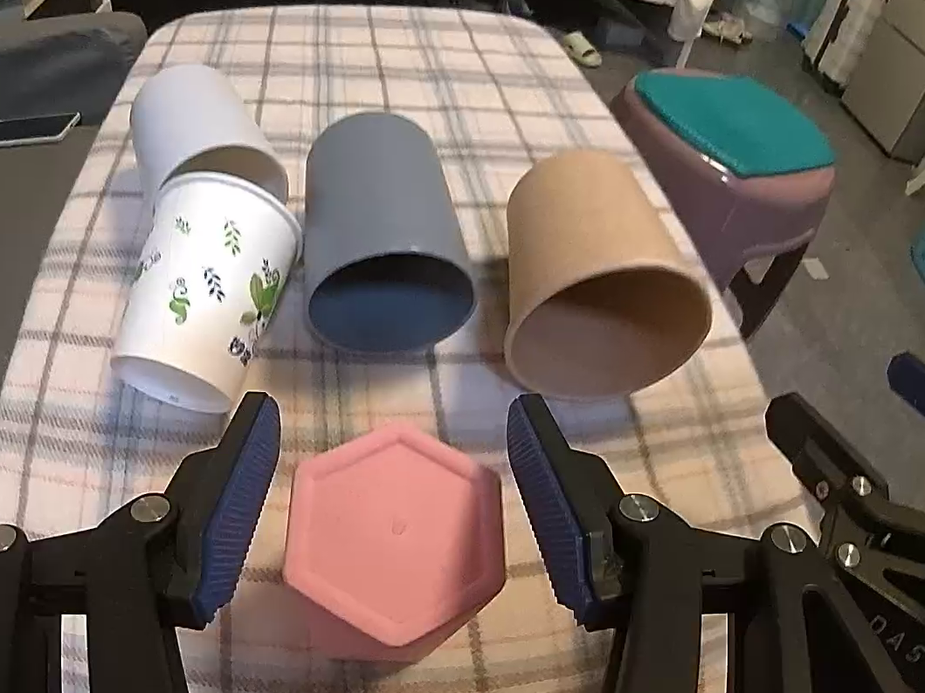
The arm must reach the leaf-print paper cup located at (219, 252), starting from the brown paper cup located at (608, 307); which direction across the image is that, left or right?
left

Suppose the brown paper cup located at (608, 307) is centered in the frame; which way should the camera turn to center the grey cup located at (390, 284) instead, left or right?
left

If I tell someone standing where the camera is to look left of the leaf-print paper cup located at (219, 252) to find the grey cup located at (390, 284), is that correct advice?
no

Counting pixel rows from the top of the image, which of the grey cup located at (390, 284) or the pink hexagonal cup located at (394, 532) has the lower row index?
the grey cup

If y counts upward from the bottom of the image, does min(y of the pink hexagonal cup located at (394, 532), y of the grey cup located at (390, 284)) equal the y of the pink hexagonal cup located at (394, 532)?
yes

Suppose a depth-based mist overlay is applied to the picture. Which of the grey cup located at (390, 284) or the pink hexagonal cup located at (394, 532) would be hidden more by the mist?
the grey cup

